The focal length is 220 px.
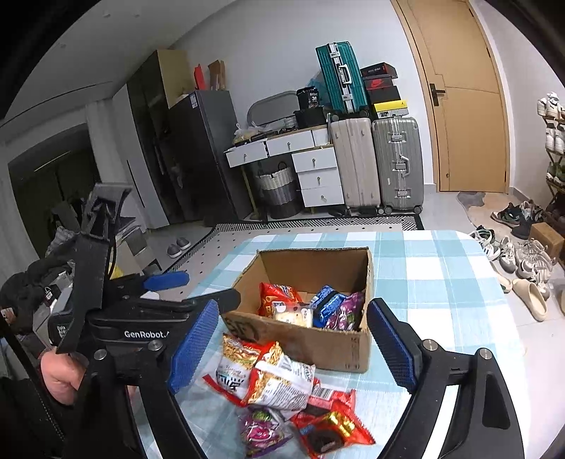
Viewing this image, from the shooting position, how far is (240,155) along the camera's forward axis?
1738 millimetres

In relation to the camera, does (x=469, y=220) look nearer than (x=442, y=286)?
No

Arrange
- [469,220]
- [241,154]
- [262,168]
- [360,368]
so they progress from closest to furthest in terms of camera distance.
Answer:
[360,368] < [469,220] < [241,154] < [262,168]

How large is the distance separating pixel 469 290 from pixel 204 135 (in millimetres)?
2123

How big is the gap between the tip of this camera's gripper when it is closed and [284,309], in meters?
0.197

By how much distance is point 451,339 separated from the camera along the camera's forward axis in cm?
22.3

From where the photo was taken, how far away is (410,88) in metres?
1.376

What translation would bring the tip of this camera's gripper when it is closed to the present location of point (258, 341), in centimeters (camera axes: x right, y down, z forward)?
(-4.6, 9.1, 13.5)

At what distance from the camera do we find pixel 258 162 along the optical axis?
207.5 cm

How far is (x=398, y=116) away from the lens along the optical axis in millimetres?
1290

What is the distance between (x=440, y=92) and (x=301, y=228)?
73.75 inches

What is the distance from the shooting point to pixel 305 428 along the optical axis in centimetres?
15.6

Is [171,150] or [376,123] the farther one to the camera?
[171,150]

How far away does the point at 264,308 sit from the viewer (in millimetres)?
344

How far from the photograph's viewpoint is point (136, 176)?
7.633 ft

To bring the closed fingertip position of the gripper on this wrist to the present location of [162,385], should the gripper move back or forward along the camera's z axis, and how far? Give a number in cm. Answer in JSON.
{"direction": "back", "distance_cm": 7.8}

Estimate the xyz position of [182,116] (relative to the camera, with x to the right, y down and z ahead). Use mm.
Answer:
(-1102, -1280, 1671)

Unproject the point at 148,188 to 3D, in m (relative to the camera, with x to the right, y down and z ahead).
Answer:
(-1.933, -0.757, 2.375)

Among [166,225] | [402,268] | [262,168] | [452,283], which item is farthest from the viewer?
[166,225]

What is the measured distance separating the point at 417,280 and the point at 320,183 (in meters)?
1.485

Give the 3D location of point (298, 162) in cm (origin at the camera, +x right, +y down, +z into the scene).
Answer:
(4.4, -66.6, 167.3)

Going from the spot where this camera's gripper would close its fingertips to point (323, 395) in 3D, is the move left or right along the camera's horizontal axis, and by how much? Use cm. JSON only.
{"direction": "right", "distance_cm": 3.3}

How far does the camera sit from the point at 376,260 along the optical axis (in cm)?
43.0

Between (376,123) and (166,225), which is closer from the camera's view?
(376,123)

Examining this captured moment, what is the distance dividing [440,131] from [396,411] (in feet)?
7.234

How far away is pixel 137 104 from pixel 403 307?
3.171 metres

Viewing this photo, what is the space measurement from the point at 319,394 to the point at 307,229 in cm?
153.0
